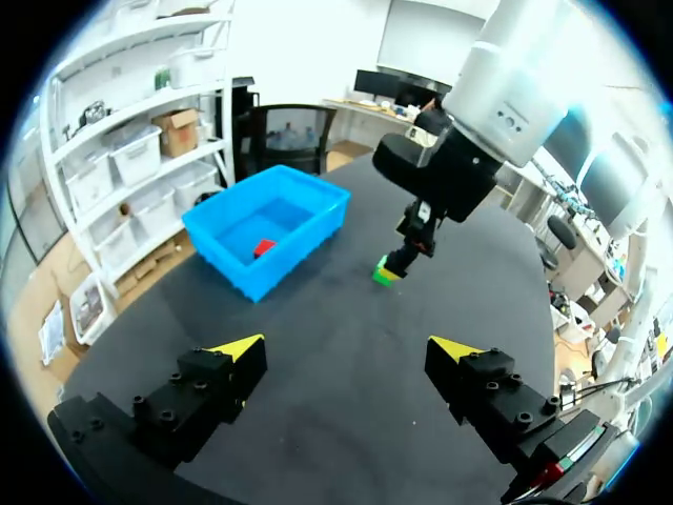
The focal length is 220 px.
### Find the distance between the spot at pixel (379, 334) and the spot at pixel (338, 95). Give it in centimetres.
roughly 321.7 centimetres

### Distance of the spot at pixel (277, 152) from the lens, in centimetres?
roughly 106.8 centimetres

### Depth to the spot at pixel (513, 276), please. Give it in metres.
roughly 0.410 metres

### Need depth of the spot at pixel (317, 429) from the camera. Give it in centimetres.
roughly 17.7 centimetres

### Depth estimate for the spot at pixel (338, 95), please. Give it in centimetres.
roughly 247.2 centimetres

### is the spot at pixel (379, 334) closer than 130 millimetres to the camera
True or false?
false

